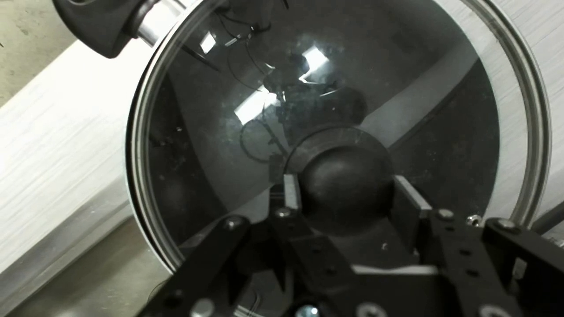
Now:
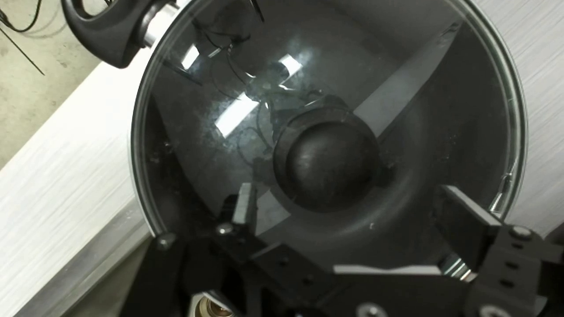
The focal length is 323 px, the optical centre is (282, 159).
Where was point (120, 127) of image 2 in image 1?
[89, 116]
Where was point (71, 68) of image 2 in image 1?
[32, 36]
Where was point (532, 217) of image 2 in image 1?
hidden
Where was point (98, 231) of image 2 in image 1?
[59, 224]
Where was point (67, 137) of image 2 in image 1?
[29, 123]
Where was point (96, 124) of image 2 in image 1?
[63, 112]
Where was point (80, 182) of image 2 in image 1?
[41, 172]
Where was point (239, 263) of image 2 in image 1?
on the gripper
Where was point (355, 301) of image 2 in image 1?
on the gripper
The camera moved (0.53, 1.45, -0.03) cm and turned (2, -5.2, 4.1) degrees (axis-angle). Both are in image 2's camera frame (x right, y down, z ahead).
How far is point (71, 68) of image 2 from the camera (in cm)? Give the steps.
Match in image 1: (32, 36)
Lens distortion: small
With the camera's turn undone = (32, 36) rotated by (-2, 5.2, -4.1) degrees = (71, 72)
Parallax in y = 72 - 68 = 4 px, too small to triangulate
Depth by eye ≈ 116.3 cm
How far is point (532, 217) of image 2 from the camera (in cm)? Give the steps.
Match in image 1: hidden, so can't triangulate
Depth by eye ≈ 31.9 cm
